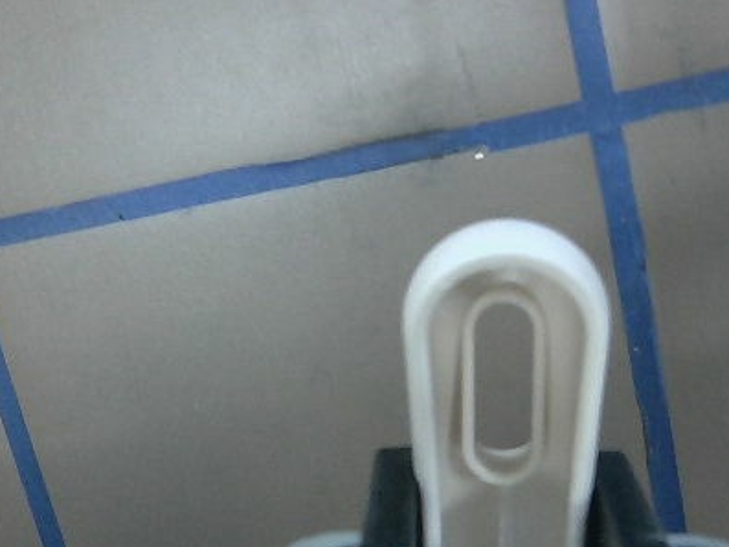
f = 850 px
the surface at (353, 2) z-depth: 275 mm
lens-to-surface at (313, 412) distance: 303 mm
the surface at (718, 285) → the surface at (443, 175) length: 94 mm
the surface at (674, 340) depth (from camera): 265 mm
